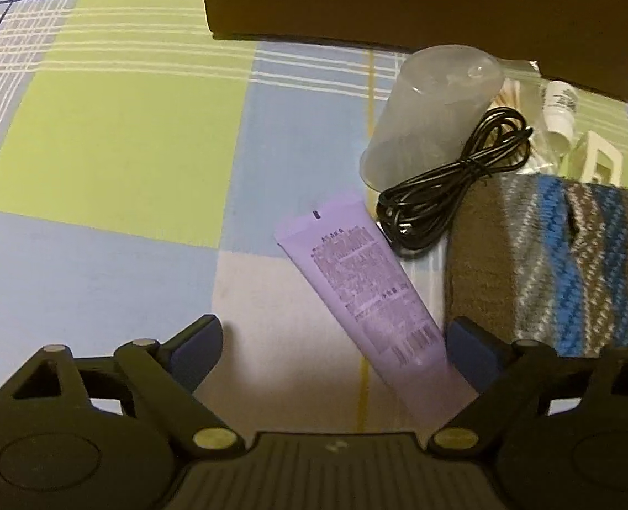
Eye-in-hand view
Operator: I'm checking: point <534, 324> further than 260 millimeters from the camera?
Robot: no
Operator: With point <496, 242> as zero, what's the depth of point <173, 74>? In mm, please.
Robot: 45
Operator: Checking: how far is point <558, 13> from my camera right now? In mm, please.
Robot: 193
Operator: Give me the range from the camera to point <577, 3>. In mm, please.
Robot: 182
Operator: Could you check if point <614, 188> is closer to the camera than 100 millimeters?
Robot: no
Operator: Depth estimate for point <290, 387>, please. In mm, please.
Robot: 180
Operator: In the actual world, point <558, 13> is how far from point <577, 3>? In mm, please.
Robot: 15
